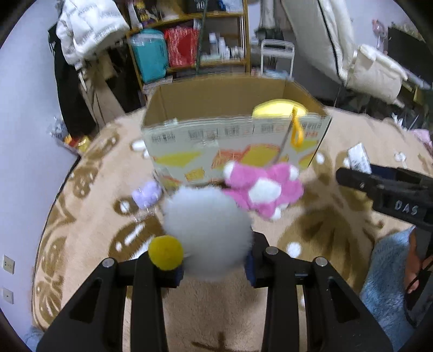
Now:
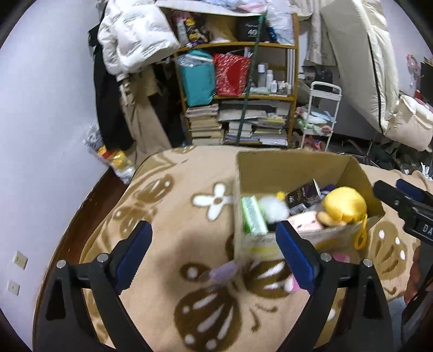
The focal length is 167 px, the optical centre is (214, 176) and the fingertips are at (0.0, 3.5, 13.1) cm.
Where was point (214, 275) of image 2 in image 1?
[136, 196]
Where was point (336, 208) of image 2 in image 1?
[265, 113]
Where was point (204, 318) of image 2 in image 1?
[134, 253]
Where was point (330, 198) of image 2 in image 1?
[259, 108]
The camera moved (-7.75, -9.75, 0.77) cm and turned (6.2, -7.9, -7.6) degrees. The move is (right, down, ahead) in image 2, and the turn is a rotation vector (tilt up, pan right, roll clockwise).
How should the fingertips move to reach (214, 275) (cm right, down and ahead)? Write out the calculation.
Same point in image 1: (136, 196)
Lens distortion: too large to triangulate
Depth: about 19.9 cm
Right of the camera: about 0.0 cm
Down from the camera: about 13.4 cm
Offset = (right, down, depth) - fingertips = (0.0, 13.4, 19.9) - (0.0, 3.5, 13.1) = (0.0, 9.9, 6.8) cm
Would the fingertips close on that exact spot? no
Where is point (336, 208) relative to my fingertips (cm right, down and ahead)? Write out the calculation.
Same point in image 1: (265, 113)
Lens distortion: too large to triangulate
Depth: about 19.9 cm
Right of the camera: about 18.5 cm
Down from the camera: about 4.8 cm
Offset = (right, down, depth) - fingertips = (18.5, 4.8, 19.9) - (0.0, 3.5, 13.1) = (18.5, 1.3, 6.8) cm
Would the fingertips close on that exact spot? no
